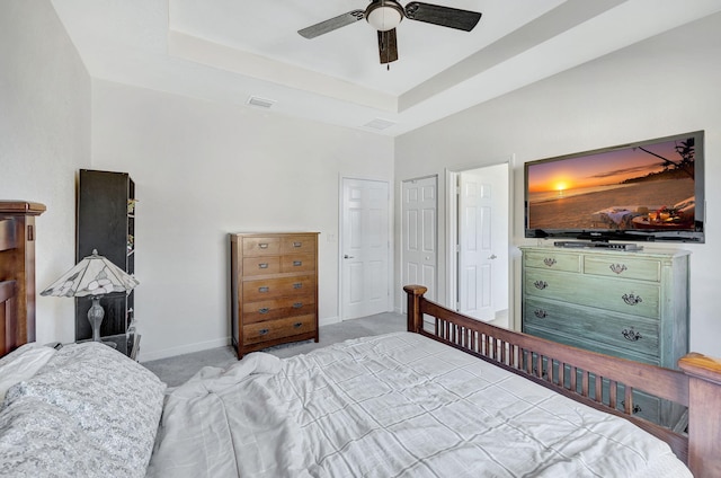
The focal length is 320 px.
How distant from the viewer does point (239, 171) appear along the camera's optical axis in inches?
144

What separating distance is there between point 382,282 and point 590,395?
291cm

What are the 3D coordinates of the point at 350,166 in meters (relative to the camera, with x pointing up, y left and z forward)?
(1.01, 0.13, 4.48)

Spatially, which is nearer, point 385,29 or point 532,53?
point 385,29

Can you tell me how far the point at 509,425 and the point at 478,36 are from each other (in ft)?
9.24

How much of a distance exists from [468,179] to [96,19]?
379 cm

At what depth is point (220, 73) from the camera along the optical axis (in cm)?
285

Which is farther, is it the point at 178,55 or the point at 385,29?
the point at 178,55

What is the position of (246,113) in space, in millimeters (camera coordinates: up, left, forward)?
(1430, 1302, 3672)

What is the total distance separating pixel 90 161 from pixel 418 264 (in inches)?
149

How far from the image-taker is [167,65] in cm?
271

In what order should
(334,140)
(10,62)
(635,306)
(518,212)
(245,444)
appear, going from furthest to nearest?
(334,140)
(518,212)
(635,306)
(10,62)
(245,444)

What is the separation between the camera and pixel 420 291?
2160 mm

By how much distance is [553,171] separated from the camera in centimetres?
281

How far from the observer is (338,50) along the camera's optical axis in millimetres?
2883

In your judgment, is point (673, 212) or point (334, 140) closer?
point (673, 212)

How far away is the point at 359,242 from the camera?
4.61 meters

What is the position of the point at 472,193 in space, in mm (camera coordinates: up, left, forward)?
(598, -1469, 4227)

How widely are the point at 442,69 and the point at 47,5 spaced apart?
2975 mm

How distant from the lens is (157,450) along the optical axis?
981 mm

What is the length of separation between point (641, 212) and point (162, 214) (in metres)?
4.10

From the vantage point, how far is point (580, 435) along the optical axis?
1043 mm

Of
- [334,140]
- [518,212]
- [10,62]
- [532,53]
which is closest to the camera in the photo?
[10,62]
